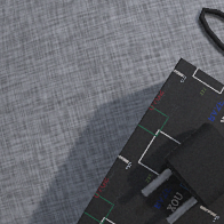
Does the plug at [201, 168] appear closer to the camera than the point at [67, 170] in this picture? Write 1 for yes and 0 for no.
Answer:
1
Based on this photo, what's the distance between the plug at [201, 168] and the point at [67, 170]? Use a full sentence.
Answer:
Measured in 3D, the distance from the plug at [201, 168] to the point at [67, 170] is 11.1 cm.
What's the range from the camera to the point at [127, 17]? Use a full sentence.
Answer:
The distance between the camera and the point at [127, 17] comes out to 25.4 cm.
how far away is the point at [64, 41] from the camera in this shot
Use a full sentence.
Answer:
The distance from the camera to the point at [64, 41] is 25.6 cm.
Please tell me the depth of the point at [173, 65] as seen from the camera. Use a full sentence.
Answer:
The point at [173, 65] is at a depth of 24.6 cm.
